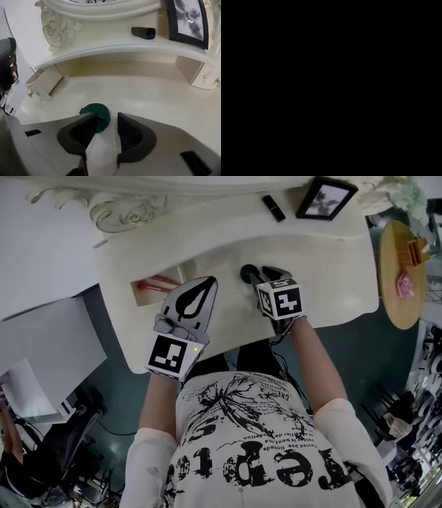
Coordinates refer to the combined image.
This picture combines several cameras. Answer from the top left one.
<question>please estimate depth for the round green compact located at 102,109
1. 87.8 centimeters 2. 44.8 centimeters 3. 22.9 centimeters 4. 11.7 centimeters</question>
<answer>4</answer>
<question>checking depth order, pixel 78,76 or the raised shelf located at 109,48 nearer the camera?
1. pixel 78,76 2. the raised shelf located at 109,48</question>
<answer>2</answer>
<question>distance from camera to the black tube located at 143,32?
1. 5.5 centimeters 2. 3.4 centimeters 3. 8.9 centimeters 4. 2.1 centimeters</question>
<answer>3</answer>
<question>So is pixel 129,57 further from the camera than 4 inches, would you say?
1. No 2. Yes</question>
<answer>2</answer>
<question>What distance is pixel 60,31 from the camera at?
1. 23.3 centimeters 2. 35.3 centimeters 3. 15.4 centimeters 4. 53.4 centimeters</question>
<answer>3</answer>
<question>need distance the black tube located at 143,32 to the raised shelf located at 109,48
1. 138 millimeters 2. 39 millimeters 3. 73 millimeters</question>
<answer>3</answer>
